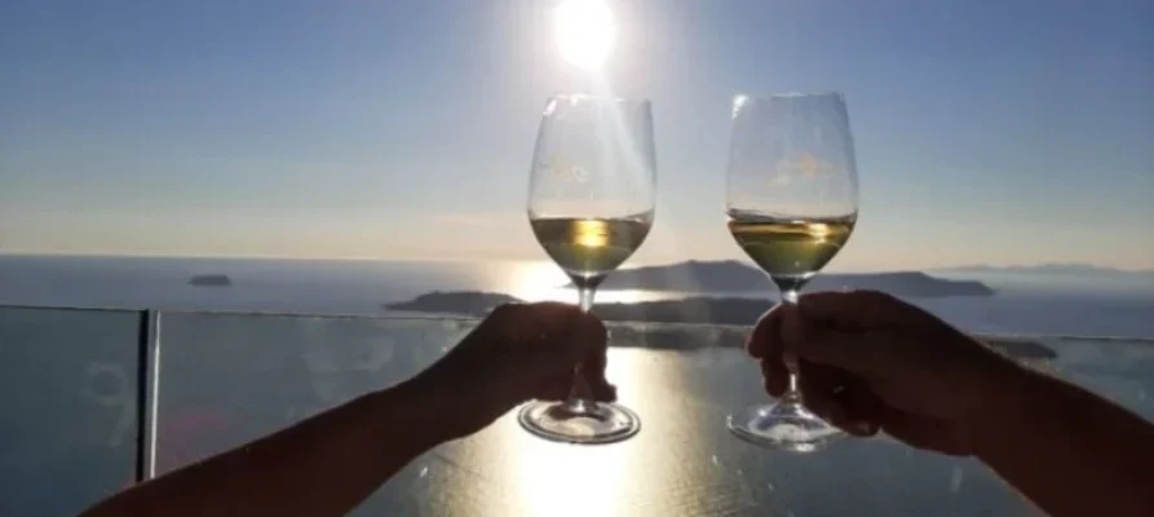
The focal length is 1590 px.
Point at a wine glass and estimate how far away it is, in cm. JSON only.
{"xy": [791, 225], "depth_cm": 92.0}
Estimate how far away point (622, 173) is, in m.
0.938
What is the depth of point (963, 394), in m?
0.806
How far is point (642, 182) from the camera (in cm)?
94.0
